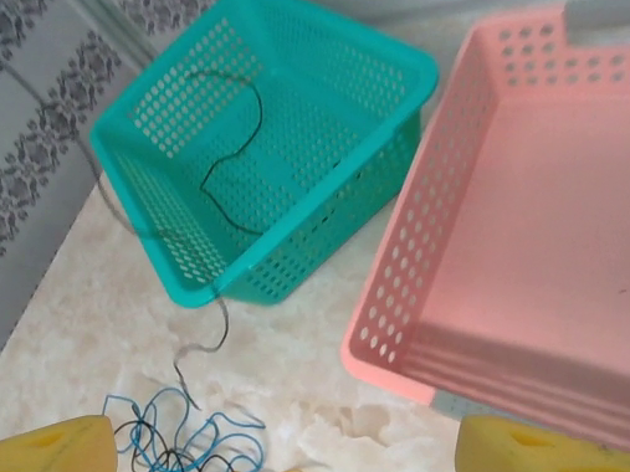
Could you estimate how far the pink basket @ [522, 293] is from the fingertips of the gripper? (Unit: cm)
29.9 centimetres

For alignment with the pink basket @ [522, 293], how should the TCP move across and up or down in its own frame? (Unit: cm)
16.8 centimetres right, then 10.1 centimetres down

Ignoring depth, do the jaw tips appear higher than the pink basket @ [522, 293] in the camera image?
no

